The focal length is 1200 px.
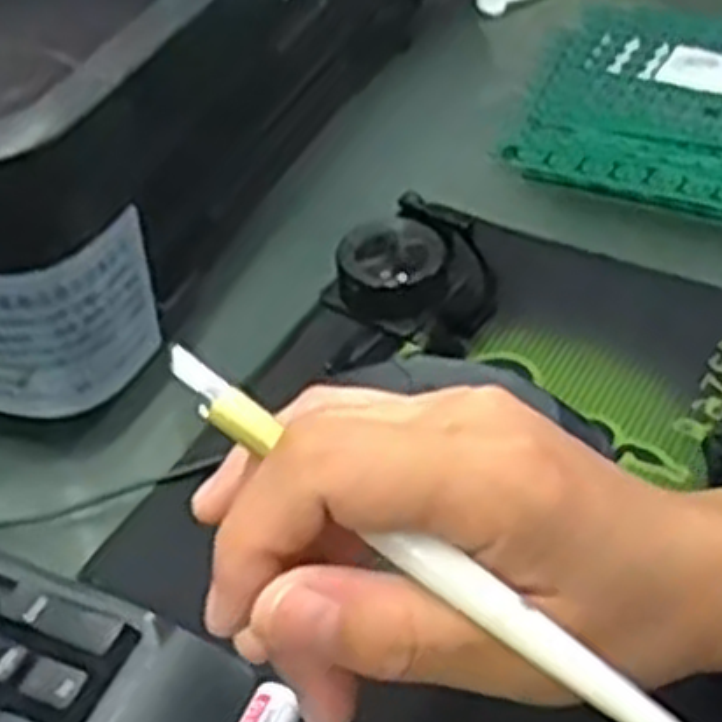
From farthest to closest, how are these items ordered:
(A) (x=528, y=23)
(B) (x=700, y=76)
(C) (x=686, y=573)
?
1. (A) (x=528, y=23)
2. (B) (x=700, y=76)
3. (C) (x=686, y=573)

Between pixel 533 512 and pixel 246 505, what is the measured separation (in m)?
0.057

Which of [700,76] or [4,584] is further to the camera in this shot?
[700,76]

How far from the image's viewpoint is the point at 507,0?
0.691 m

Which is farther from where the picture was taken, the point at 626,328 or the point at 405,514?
the point at 626,328

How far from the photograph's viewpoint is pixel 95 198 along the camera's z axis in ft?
1.324

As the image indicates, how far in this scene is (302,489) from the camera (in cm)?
23.3

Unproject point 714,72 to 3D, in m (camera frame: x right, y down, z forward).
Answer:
(0.169, -0.137, 0.587)

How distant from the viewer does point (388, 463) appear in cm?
23.7

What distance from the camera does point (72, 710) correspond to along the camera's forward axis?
0.320 metres

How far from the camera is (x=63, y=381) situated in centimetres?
41.9

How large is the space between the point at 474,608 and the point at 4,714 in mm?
147

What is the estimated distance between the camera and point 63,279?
39.7cm

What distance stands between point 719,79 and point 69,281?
343 mm

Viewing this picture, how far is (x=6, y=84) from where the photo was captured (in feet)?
1.275

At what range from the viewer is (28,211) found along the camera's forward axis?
38.3cm

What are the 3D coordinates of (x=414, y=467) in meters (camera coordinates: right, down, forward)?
(0.011, 0.021, 0.238)

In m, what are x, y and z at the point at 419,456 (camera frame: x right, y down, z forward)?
(0.012, 0.019, 0.239)

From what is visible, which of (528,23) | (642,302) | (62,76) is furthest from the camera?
(528,23)

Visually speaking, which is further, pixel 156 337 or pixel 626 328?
pixel 626 328

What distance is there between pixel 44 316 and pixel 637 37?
0.351 metres

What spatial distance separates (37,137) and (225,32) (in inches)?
4.33

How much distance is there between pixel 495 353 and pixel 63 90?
181mm
